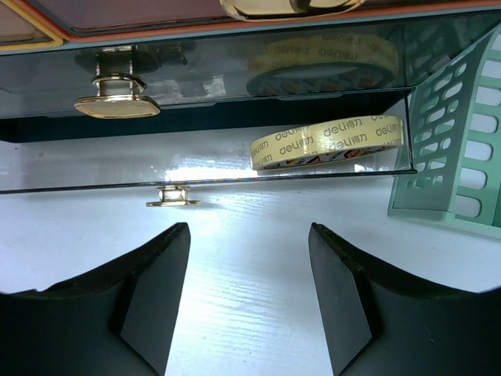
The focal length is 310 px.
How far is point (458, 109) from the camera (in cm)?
18.4
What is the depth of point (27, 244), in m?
0.284
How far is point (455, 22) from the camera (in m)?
0.110
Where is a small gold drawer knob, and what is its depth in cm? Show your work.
Location: (174, 202)
Opposite edges: (173, 186), (173, 206)
Size in pixels = 206 - 186 = 20 px
Actual size ≈ 1.6 cm
Distance = focal length · actual size / size in pixels = 310 · 1.6 / 20 = 24.8 cm
